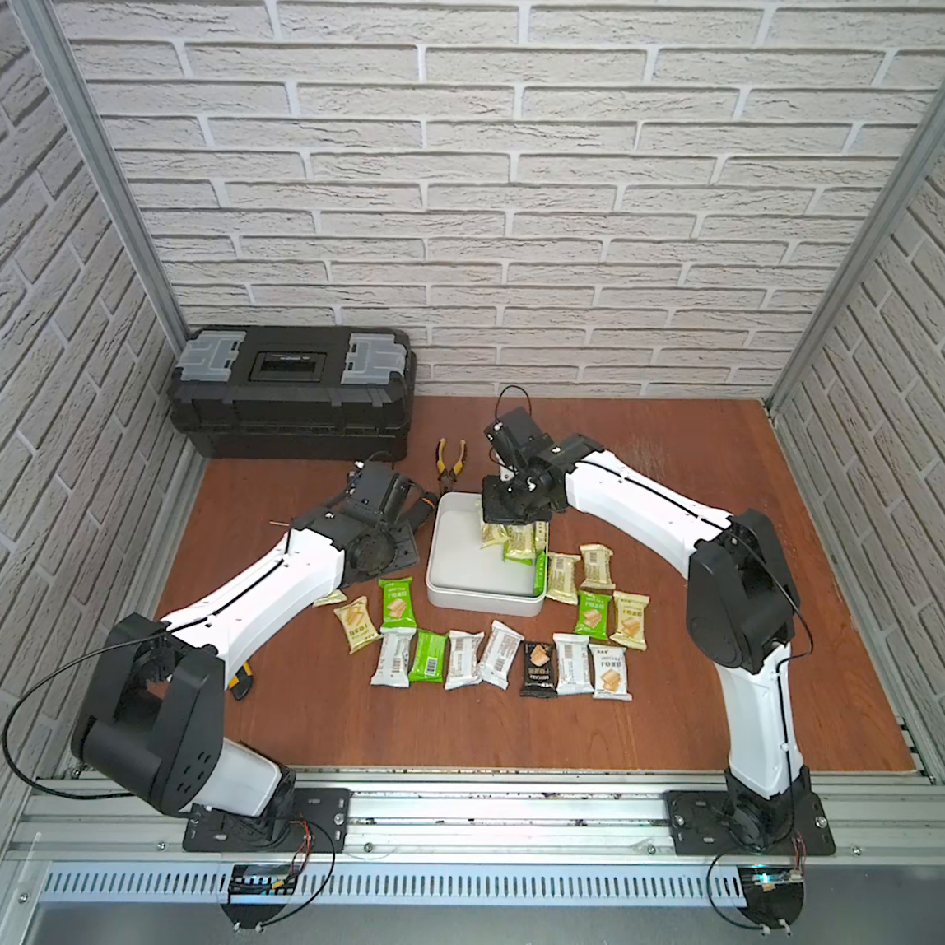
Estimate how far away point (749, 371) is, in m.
1.218
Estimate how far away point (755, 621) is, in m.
0.550
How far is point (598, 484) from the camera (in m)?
0.641
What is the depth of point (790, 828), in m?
0.657
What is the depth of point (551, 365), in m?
1.212
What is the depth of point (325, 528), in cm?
62.4
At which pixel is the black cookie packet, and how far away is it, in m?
(539, 660), 0.874 m
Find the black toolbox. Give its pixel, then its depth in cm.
(319, 393), 100.7 cm
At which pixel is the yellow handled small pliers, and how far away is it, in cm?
(446, 481), 109.2 cm
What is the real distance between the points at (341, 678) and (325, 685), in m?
0.024
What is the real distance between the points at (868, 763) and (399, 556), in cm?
69.5
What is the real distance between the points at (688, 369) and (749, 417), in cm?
16.0
